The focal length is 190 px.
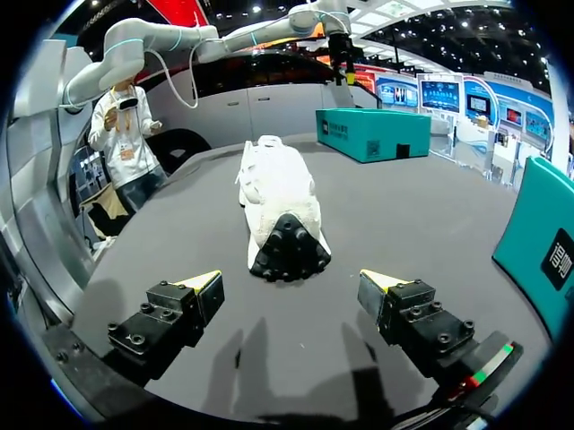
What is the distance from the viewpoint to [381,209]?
0.28 metres

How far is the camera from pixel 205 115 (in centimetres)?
222.3

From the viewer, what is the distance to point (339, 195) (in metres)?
0.34

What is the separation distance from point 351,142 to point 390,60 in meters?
6.53

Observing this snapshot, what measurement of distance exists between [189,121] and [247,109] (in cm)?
83.5

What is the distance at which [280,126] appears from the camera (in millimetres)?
2523

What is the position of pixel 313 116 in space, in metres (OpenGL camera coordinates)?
(0.323, 1.307, -2.528)

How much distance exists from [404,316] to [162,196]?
56.4 cm

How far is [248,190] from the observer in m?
0.17

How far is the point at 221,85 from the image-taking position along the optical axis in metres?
2.12

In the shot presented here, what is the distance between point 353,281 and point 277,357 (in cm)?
10.4

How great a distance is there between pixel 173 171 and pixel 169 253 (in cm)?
277.1

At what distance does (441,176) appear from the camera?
366 millimetres

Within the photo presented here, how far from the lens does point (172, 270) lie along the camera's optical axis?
206mm

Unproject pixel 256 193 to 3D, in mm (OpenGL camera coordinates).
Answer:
(-31, 12, -168)

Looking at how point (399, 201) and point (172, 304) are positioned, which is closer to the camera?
point (172, 304)

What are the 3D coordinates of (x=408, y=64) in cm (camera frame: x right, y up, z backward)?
(401.4, 483.8, -419.5)

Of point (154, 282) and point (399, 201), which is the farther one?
point (399, 201)

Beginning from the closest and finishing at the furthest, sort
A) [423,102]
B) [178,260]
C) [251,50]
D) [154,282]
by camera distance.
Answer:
[154,282] → [178,260] → [251,50] → [423,102]

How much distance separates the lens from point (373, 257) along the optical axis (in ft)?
0.65

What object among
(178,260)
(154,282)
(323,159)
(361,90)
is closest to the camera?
(154,282)

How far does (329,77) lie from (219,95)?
161.6 cm

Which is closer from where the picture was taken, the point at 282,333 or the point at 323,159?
the point at 282,333
